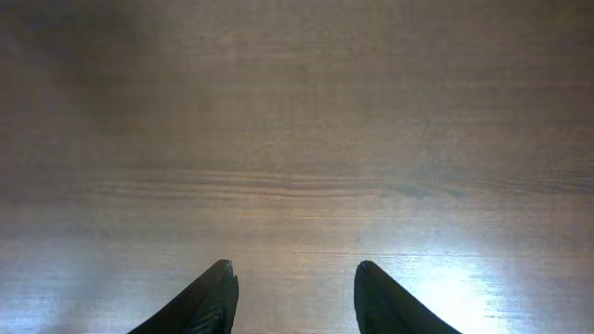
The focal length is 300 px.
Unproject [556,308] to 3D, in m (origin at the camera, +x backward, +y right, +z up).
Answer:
(-0.369, 0.324, -0.176)

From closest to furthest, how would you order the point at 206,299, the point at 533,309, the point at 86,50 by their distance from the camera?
the point at 206,299 → the point at 533,309 → the point at 86,50

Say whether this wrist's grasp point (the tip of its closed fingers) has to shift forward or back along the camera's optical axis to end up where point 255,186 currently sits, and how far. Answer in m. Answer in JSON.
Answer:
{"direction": "forward", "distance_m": 0.292}

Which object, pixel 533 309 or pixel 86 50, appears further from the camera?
pixel 86 50

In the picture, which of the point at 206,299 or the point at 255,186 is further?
the point at 255,186

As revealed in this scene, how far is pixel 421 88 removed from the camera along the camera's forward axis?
37.6 cm

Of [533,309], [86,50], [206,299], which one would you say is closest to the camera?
[206,299]

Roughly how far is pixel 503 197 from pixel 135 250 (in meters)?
0.48

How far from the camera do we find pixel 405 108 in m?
0.38

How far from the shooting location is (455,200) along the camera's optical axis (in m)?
0.37

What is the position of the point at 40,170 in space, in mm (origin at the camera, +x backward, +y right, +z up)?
(-402, -343, -6)

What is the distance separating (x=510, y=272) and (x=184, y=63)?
19.34 inches

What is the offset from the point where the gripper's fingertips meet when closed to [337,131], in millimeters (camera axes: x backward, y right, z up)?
(-286, 55, 78)

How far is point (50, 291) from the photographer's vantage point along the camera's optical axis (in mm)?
403

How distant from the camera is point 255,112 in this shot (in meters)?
0.39

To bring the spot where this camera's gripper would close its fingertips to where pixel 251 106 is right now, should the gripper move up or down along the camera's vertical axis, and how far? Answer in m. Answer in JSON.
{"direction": "up", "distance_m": 0.111}

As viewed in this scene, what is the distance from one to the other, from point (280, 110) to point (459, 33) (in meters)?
0.24

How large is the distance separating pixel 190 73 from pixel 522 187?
444 mm

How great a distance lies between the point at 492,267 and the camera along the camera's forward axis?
1.222 feet

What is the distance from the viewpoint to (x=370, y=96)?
0.38m

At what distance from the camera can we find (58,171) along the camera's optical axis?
0.40m

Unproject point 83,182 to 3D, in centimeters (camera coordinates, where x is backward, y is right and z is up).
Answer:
(-39.9, -28.2, -2.2)

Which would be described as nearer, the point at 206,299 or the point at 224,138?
the point at 206,299

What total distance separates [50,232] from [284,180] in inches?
12.79

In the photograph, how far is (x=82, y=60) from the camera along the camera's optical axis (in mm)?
399

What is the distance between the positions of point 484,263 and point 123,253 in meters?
0.47

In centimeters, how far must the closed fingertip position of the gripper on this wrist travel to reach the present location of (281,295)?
32.1
